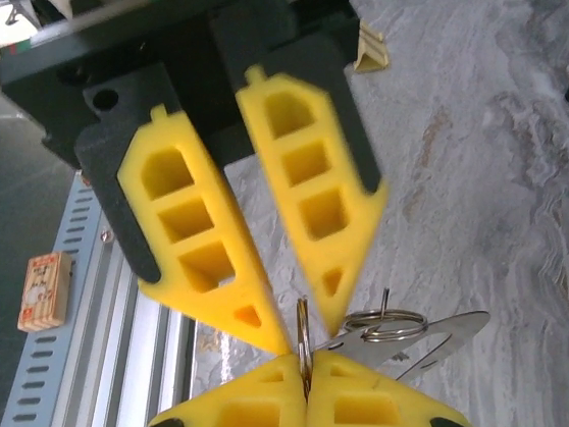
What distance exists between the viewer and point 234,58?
9.5 centimetres

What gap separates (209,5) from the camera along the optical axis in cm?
9.7

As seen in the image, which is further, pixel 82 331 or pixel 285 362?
pixel 82 331

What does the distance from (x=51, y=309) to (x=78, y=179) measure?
141 mm

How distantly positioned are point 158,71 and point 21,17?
0.63 m

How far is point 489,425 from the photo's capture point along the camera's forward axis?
225mm

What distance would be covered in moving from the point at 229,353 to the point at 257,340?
0.20m

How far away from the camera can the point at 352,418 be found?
71mm

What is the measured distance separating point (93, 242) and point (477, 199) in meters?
0.32

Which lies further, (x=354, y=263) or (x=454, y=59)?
(x=454, y=59)

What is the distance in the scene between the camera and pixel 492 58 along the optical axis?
0.38 meters

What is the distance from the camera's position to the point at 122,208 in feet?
0.30

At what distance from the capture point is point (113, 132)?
0.312 ft

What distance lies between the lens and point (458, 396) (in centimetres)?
23.6

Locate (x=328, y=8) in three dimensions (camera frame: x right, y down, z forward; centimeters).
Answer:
(1.3, -6.1, 11.9)

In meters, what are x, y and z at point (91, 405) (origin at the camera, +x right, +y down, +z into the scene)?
(-0.135, 0.135, 0.279)

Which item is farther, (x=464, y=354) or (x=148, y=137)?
(x=464, y=354)
